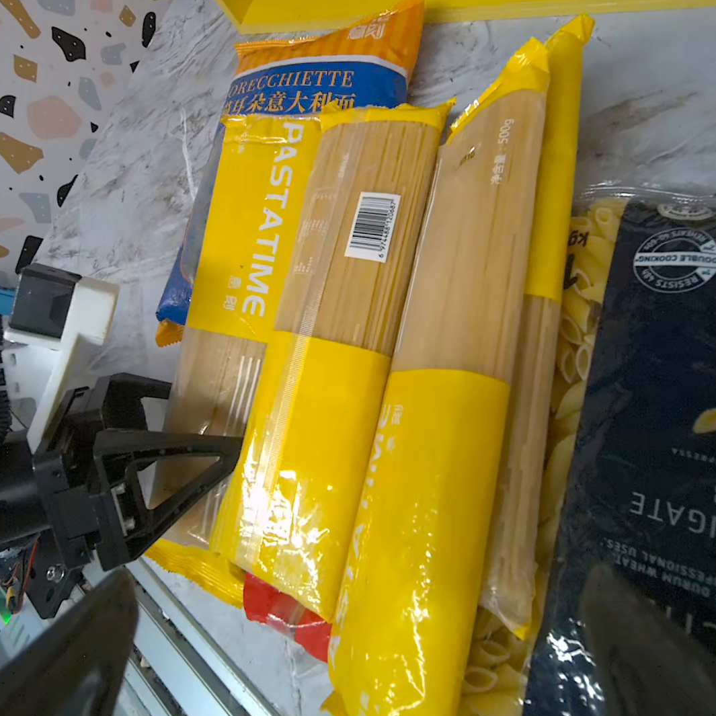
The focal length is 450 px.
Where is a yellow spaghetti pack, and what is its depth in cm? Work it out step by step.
Pixel: (283, 529)
Opposite edges: (271, 584), (380, 108)
Size in the image = sqrt((380 - 271)**2 + (584 - 108)**2) = 488 px
Real size ~ 25.8 cm
Depth = focal length * real size / size in the image = 450 * 25.8 / 488 = 23.8 cm
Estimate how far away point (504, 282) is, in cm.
19.6
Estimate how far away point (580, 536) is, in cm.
17.2
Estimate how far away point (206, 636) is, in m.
0.29
